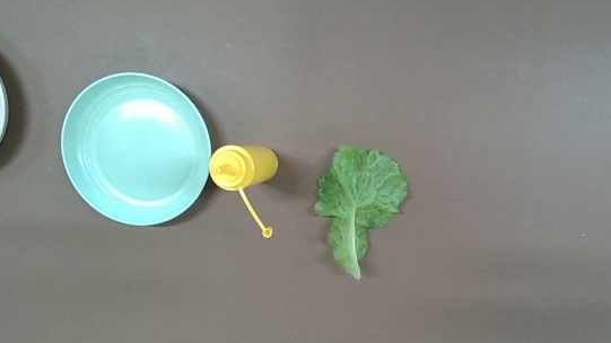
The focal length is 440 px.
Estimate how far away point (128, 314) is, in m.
0.63
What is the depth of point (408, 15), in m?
0.56
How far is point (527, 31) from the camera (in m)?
0.56
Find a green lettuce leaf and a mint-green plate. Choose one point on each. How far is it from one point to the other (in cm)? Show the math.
Green lettuce leaf: pixel (364, 188), depth: about 58.1 cm
Mint-green plate: pixel (134, 135), depth: about 58.3 cm
Difference in the image plane: about 31.6 cm
Depth difference = 58.3 - 58.1 = 0.2 cm
Distance = sqrt(difference in the image plane^2 + depth difference^2) = sqrt(31.6^2 + 0.2^2) = 31.6 cm
